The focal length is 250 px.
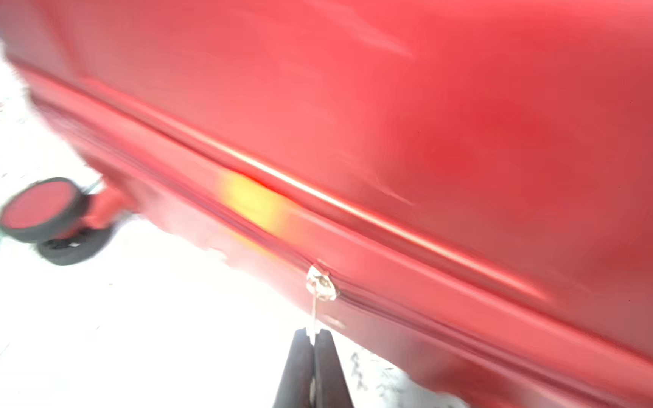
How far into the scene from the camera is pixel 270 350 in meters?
0.202

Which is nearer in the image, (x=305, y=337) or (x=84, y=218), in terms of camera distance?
(x=305, y=337)

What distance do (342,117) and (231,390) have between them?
20.5 cm

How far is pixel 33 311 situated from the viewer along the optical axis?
0.185 metres

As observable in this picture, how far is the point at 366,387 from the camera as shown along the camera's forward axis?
0.202 meters

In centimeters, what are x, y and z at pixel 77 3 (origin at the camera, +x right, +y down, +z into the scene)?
(-7.7, -5.8, 7.3)

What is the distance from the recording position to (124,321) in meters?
0.194

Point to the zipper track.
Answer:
[441, 328]

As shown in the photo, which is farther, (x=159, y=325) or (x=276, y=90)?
(x=159, y=325)

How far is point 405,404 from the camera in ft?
0.661

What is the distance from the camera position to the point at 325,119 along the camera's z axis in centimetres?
6.3

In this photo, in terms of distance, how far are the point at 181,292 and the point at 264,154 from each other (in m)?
0.193

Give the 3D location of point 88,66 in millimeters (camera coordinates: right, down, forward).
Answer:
(-90, -49, 90)

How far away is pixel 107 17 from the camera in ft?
0.234

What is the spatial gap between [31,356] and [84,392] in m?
0.049

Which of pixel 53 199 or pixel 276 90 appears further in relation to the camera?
pixel 53 199

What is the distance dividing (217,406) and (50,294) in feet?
0.527

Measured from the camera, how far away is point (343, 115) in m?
0.061
